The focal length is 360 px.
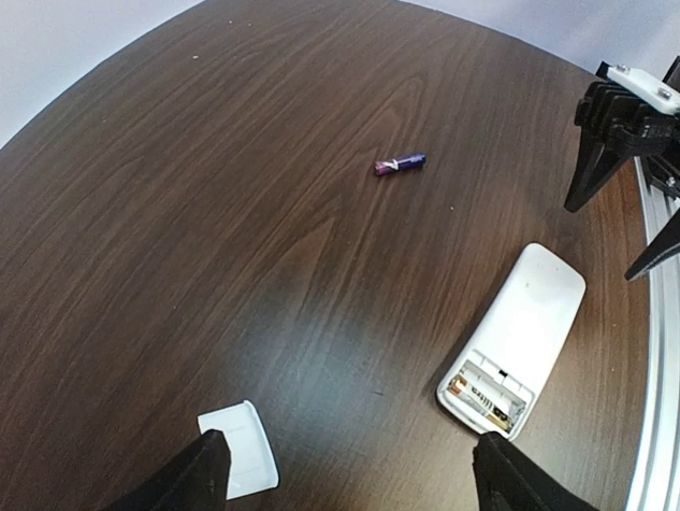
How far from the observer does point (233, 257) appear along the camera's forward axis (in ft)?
0.764

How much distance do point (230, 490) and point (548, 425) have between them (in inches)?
7.43

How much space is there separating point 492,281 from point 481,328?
49 millimetres

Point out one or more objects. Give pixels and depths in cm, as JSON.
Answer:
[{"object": "detached battery cover", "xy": [241, 463], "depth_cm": 16.5}]

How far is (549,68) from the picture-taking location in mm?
420

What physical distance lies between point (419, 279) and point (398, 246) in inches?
1.08

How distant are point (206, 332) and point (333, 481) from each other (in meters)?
0.113

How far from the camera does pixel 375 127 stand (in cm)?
30.8

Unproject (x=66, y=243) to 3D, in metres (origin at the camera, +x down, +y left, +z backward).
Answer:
(-0.011, 0.221, -0.234)

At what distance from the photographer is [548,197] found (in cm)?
27.7

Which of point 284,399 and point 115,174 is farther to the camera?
point 115,174

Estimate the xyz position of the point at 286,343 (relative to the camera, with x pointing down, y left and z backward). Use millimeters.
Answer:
(51, 31, -204)

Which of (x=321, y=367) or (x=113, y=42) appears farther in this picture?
(x=113, y=42)

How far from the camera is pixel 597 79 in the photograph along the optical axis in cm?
43.1

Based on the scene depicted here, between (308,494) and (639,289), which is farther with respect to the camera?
(639,289)

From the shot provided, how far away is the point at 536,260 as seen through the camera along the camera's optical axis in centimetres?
22.0

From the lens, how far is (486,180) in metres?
0.281

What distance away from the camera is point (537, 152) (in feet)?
1.012
